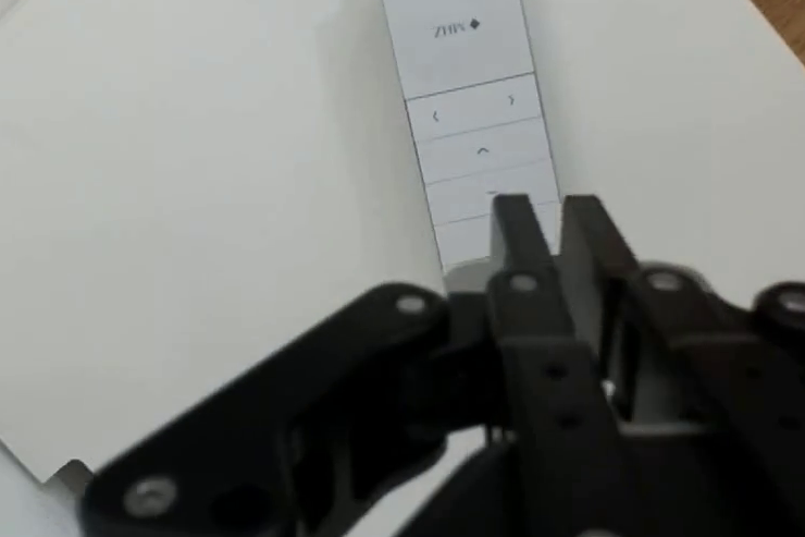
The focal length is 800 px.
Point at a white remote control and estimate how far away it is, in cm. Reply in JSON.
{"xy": [454, 5], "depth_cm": 24.7}
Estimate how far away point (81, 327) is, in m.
0.290
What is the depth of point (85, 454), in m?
0.298
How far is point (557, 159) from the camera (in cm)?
26.7
